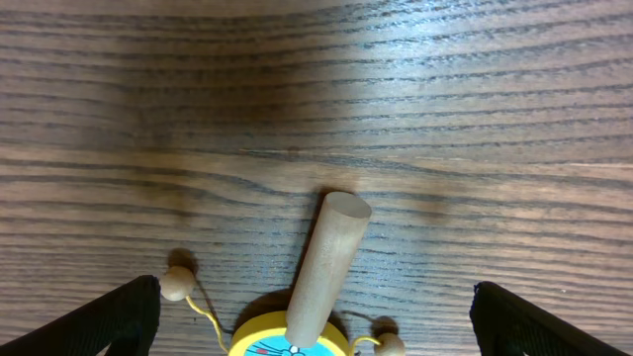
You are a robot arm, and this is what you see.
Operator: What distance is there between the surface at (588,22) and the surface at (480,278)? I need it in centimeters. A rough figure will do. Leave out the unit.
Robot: 9
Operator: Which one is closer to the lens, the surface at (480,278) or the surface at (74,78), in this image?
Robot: surface at (74,78)
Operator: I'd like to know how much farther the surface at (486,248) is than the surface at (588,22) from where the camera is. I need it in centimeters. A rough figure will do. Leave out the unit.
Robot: 3
